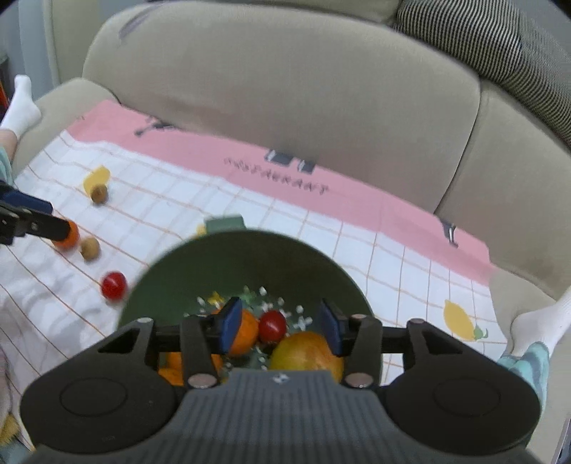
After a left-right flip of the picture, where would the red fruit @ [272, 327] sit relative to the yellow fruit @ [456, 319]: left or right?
Right
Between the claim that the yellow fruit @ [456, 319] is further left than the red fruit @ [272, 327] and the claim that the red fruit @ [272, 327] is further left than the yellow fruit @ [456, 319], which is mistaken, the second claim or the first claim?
The first claim
